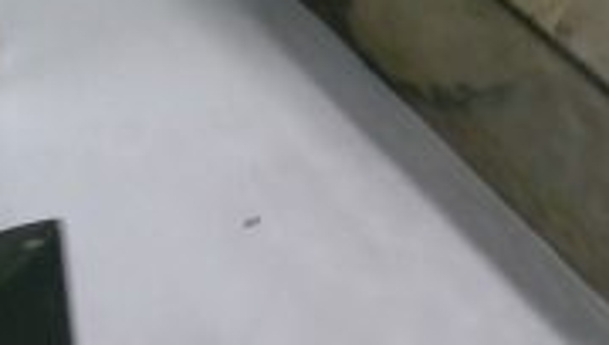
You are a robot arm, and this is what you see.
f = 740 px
The range from the camera to point (187, 38) is 291 millimeters.
The range from the camera to point (231, 285) is 238 millimeters.
The range from the camera to point (343, 319) is 233 millimeters.
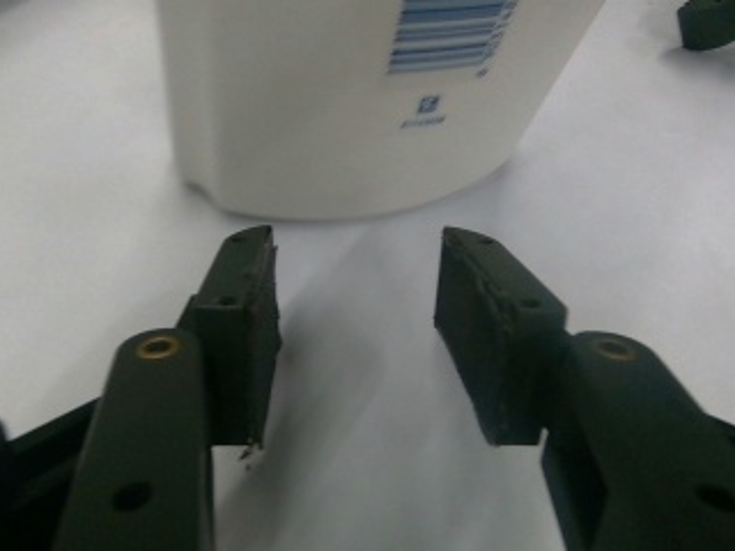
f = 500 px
The range from the camera to point (472, 278) is 92 millimeters.
The range from the camera to point (715, 334) is 145 millimeters.
The range from the camera to point (671, 501) is 51 millimeters.
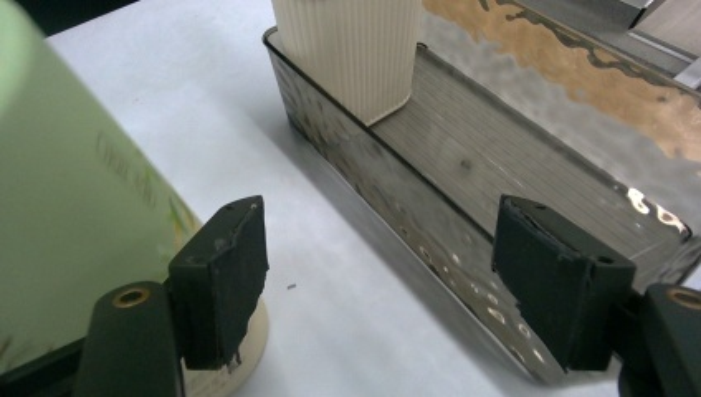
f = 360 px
The range from the camera to point (63, 50) is 361 millimeters.
The range from the camera to point (475, 359) is 197 millimeters.
The range from the camera to point (371, 126) is 286 millimeters.
